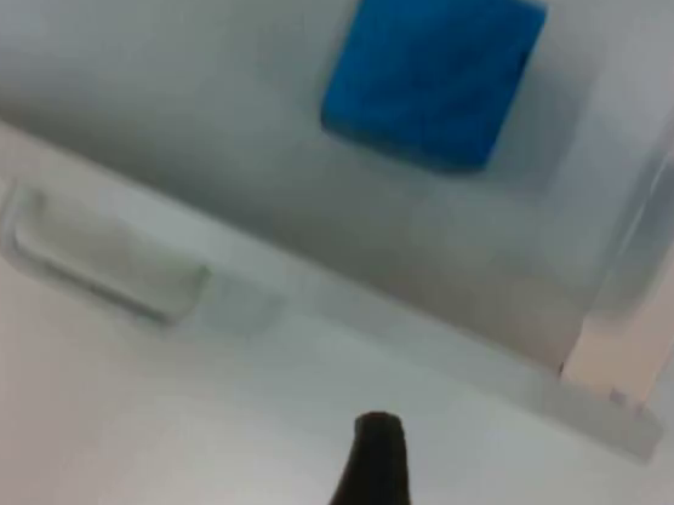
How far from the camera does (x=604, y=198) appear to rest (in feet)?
0.883

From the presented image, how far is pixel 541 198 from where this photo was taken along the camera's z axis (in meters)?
0.268

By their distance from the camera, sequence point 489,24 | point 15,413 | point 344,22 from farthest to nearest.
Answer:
point 344,22 > point 15,413 > point 489,24

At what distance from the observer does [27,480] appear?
0.245m

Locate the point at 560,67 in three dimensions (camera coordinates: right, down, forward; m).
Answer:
(0.082, -0.068, 0.274)

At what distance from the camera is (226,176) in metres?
0.260

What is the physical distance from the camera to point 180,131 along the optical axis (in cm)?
26.1

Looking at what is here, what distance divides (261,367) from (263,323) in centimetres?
1.5

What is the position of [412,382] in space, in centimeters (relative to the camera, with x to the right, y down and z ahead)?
(2.6, 4.5, 25.7)

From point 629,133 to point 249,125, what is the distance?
0.138 m

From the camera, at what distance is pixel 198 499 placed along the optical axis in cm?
24.7

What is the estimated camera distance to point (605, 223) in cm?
26.8

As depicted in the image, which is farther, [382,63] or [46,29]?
[46,29]

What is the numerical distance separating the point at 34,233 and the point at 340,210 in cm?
10.5

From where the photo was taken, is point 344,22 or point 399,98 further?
point 344,22

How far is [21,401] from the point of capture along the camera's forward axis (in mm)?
247

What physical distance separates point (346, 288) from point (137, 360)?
0.075m

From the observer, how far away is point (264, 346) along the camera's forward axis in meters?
0.255

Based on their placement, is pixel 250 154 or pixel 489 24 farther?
pixel 250 154

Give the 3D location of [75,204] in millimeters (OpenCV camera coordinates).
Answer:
(-90, -17, 256)

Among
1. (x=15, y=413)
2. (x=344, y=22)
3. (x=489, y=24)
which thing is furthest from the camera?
(x=344, y=22)

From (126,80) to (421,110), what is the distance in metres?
0.107

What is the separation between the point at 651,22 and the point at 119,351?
0.226 metres
